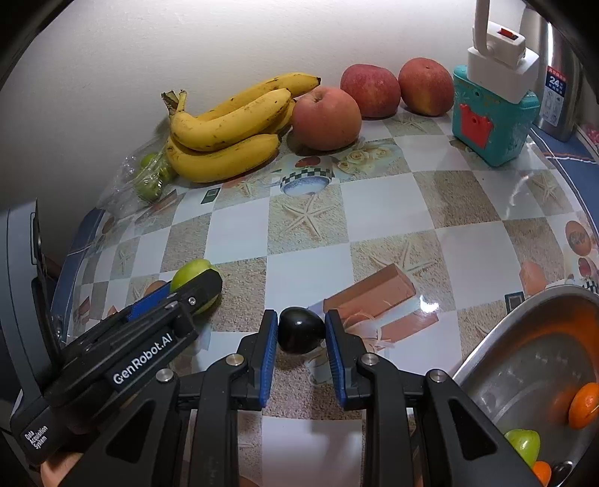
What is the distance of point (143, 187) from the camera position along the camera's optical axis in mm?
274

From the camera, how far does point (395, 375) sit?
0.06 m

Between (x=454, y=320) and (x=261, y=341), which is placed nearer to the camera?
(x=261, y=341)

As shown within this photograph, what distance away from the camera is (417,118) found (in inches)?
8.52

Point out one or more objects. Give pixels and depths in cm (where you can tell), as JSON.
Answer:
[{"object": "small dark fruit", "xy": [300, 330], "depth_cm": 10.9}, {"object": "steel bowl", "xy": [524, 322]}]

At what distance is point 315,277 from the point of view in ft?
0.54

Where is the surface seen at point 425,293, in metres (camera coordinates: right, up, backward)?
(0.084, -0.024, -0.133)

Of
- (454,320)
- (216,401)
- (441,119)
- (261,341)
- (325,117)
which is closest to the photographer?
(216,401)

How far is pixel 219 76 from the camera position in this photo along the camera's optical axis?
25.3cm

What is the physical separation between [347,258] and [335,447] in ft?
0.43

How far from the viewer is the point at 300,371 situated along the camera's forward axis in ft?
0.45

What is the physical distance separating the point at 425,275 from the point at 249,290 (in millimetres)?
131

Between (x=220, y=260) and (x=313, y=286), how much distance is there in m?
0.09

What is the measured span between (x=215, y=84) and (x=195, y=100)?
1.84 inches

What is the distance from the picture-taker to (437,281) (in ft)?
0.44

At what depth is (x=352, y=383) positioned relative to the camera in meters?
0.07

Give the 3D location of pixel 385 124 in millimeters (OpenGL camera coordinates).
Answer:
(104, 158, -224)

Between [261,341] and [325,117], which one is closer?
[261,341]
